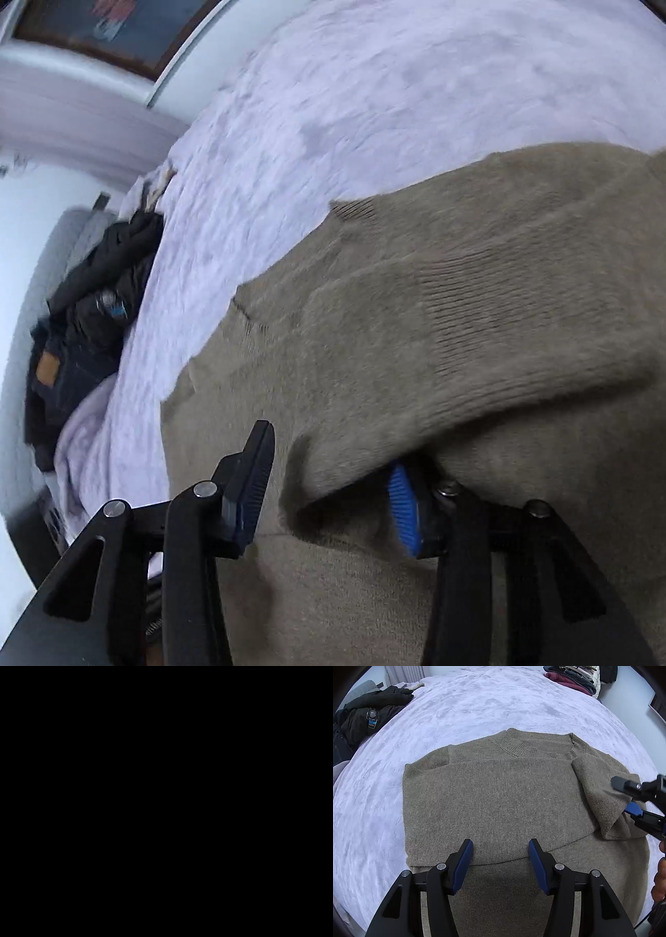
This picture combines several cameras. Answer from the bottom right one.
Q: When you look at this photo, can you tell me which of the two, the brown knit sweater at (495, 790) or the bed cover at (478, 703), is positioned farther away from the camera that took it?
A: The bed cover.
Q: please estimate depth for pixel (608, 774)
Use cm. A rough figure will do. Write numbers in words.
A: Sixteen centimetres.
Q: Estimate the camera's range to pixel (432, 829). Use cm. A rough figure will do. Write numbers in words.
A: Thirteen centimetres.
